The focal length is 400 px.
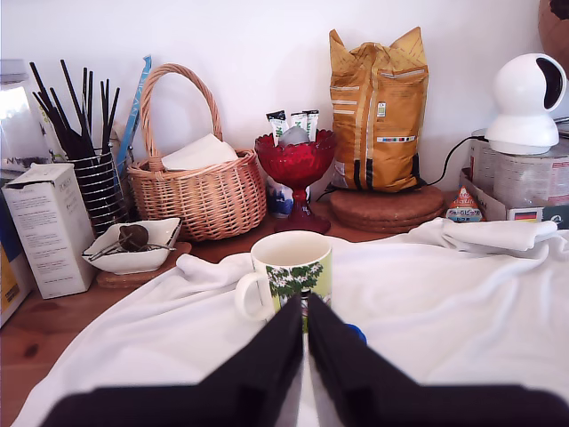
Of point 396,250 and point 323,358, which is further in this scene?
point 396,250

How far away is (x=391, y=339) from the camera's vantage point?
1.202ft

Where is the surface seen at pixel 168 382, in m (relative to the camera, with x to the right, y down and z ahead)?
(-0.103, 0.148, 0.351)

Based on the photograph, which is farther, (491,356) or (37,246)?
(37,246)

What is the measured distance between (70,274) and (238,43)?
1.468 ft

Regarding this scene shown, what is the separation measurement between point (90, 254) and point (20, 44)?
0.41 meters

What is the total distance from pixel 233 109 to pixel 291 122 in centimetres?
13.1

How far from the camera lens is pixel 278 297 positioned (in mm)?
410

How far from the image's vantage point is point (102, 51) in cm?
68.5

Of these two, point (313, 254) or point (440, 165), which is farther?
point (440, 165)

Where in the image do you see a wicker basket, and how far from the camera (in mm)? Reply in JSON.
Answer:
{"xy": [199, 191], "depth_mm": 606}

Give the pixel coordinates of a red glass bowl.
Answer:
[297, 159]

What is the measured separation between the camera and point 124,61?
2.269ft

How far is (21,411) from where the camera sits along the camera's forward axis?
0.34 metres

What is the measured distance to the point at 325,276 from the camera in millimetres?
400

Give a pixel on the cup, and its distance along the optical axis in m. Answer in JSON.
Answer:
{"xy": [288, 272], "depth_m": 0.391}

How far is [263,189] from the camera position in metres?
0.68

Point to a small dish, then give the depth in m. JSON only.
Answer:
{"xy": [132, 248], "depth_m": 0.548}

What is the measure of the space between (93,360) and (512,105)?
23.03 inches

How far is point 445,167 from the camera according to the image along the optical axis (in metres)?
0.77

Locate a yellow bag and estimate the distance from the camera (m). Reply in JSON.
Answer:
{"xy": [379, 116], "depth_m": 0.652}

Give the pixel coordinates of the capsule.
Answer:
[356, 334]

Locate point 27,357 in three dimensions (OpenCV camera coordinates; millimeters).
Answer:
(-272, 152, 421)
